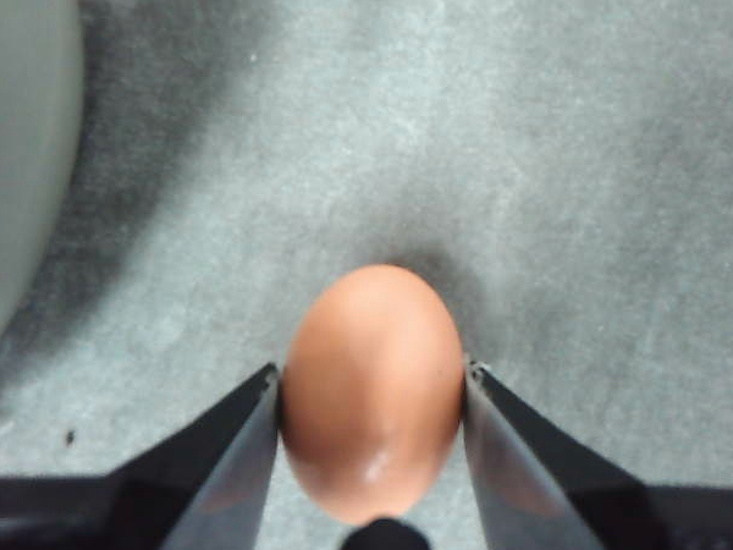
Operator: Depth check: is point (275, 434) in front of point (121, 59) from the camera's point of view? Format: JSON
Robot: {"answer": true}
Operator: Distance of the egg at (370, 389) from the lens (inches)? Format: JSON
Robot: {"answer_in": 4.4}
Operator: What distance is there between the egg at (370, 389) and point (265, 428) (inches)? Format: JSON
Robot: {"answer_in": 0.9}
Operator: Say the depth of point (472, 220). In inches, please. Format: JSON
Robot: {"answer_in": 6.1}
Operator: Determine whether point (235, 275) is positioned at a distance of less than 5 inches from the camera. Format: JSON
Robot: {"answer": false}
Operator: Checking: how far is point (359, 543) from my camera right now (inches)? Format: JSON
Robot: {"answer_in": 5.0}
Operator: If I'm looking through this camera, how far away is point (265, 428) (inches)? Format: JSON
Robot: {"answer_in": 4.3}
